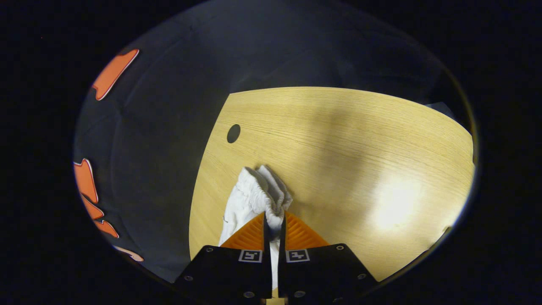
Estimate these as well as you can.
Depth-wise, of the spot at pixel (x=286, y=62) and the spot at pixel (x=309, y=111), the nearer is the spot at pixel (x=309, y=111).
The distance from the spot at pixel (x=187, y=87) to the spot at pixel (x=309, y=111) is 372 mm.
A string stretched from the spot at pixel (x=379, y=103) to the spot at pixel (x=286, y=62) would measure 403 mm.
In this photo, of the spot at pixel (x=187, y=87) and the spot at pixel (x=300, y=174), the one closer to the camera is the spot at pixel (x=300, y=174).
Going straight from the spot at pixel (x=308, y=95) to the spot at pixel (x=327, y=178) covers 183 mm.
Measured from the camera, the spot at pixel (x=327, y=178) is 188 mm away.
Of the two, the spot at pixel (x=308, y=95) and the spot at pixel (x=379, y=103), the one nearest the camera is the spot at pixel (x=379, y=103).
